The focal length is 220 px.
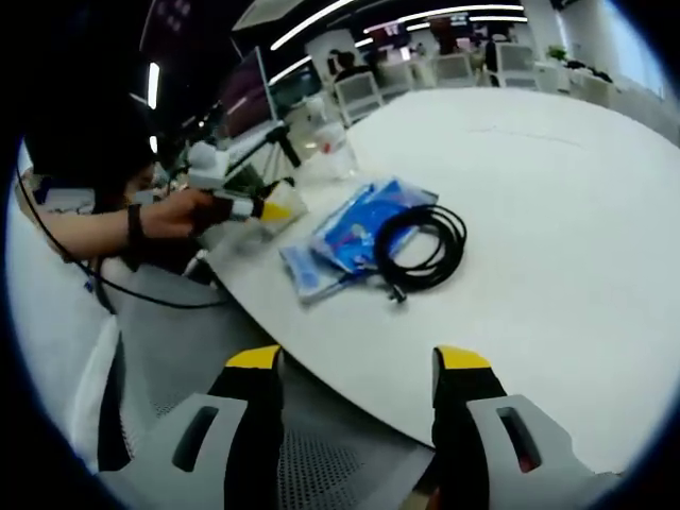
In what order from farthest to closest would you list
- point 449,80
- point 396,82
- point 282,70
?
point 282,70 → point 396,82 → point 449,80

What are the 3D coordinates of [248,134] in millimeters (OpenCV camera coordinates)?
(-320, -362, 588)

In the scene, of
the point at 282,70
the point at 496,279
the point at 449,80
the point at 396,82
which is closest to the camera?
the point at 496,279

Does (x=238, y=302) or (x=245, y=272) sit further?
(x=245, y=272)

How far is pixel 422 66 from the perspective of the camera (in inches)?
94.26

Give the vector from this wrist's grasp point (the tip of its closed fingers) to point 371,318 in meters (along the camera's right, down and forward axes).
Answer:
(0.010, 0.013, 0.090)

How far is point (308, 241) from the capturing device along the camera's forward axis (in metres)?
0.33

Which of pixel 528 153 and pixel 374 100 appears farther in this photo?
pixel 374 100

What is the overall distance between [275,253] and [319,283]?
13.3 cm

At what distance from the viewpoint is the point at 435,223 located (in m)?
0.25

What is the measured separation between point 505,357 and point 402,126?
24.05 inches

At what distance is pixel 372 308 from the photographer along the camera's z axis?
225 mm

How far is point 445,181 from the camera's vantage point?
0.32m

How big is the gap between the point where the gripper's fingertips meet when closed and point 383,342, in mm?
77

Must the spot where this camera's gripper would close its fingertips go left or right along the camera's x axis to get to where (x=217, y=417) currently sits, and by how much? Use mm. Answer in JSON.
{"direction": "left", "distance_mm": 53}

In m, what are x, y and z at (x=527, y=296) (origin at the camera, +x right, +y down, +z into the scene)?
(0.167, 0.045, 0.160)

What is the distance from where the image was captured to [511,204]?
23.8 cm

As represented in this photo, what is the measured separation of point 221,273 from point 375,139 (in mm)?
494

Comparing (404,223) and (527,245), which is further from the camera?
(404,223)

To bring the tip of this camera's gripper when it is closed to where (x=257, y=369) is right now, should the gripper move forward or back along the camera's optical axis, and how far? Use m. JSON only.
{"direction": "back", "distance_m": 0.051}

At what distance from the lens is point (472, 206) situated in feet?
0.87

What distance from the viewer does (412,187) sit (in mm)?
284

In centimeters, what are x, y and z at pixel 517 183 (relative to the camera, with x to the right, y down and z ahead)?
(25.0, -9.9, 25.6)

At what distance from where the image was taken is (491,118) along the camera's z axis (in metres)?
0.43

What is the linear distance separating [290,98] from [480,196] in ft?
14.43

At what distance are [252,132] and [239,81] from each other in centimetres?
18.0

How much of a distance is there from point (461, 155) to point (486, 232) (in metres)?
0.20
